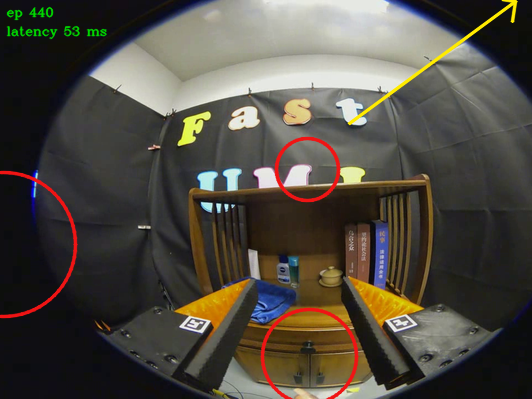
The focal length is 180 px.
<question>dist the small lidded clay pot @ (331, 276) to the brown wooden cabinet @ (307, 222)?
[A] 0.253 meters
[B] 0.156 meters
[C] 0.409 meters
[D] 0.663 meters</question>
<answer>[A] 0.253 meters</answer>
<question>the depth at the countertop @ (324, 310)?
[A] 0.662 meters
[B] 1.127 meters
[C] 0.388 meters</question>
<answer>[C] 0.388 meters</answer>
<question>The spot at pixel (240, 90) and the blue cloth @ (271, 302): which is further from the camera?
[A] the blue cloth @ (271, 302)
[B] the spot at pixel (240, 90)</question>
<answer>[B] the spot at pixel (240, 90)</answer>
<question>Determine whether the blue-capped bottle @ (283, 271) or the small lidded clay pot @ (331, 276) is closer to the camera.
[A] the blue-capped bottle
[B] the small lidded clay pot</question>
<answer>[B] the small lidded clay pot</answer>
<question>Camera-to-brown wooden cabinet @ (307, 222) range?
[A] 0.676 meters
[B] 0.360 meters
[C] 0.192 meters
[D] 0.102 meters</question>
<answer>[A] 0.676 meters</answer>
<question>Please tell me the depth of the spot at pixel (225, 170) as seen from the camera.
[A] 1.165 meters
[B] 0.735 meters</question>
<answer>[A] 1.165 meters</answer>
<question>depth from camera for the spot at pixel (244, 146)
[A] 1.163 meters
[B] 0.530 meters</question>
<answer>[A] 1.163 meters</answer>
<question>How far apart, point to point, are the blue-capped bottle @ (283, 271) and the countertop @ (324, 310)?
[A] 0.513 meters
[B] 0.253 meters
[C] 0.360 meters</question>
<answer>[B] 0.253 meters</answer>
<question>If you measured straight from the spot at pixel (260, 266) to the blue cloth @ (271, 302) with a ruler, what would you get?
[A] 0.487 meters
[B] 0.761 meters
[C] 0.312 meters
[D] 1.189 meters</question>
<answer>[C] 0.312 meters</answer>
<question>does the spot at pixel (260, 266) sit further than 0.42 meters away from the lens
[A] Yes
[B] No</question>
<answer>[A] Yes</answer>
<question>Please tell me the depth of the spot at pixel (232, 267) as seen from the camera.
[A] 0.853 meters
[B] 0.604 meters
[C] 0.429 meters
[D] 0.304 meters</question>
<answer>[B] 0.604 meters</answer>
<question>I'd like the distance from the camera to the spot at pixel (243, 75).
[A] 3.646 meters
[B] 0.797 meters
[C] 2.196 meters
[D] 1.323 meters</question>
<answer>[D] 1.323 meters</answer>
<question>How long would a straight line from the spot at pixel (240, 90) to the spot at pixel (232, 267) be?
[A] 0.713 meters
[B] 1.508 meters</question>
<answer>[B] 1.508 meters</answer>
